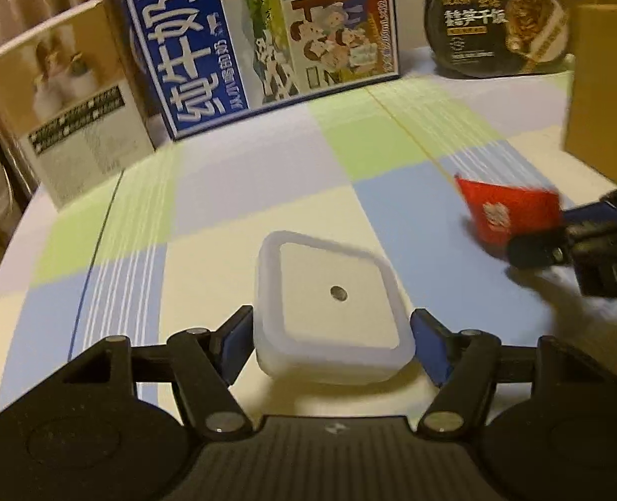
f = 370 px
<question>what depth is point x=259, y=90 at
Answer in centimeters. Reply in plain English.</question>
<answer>The camera is separated from point x=259, y=90 by 35.4 centimeters.</answer>
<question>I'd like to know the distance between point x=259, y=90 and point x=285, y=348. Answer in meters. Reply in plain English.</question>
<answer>The straight-line distance between point x=259, y=90 and point x=285, y=348 is 0.310 meters.</answer>
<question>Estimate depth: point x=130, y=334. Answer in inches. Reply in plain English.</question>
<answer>Seen from the camera, point x=130, y=334 lies at a depth of 7.9 inches.</answer>
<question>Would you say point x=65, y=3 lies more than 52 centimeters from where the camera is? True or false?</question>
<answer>true</answer>
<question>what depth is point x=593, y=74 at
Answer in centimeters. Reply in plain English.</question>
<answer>From the viewpoint of this photo, point x=593, y=74 is 18.1 centimeters away.</answer>
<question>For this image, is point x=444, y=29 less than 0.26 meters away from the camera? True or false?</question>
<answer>false</answer>
